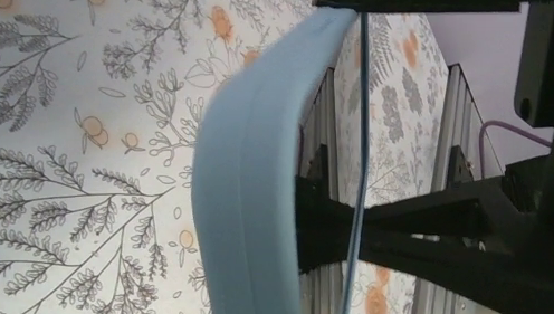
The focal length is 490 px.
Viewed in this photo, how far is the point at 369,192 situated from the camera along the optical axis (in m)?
0.427

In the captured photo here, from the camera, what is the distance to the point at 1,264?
0.169 metres

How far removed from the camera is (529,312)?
0.144 metres

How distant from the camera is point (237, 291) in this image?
5.9cm

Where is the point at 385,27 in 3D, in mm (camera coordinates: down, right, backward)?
(-150, 127, -570)

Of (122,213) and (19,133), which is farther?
(122,213)

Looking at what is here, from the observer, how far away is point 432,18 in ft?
2.542

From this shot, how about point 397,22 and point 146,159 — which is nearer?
point 146,159

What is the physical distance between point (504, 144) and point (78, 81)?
0.846 metres

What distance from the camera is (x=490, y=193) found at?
0.186 metres

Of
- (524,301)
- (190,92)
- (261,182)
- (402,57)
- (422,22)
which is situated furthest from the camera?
(422,22)

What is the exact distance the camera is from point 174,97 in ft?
0.851

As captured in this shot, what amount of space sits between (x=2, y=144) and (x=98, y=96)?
0.167ft

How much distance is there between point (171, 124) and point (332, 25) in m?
0.167

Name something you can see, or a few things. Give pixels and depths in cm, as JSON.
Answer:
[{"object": "case", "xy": [252, 259], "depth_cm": 5.7}]

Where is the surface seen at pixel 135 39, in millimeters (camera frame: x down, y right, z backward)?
(-58, -70, -248)

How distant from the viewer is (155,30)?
26.1 cm

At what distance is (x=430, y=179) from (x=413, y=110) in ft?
0.282
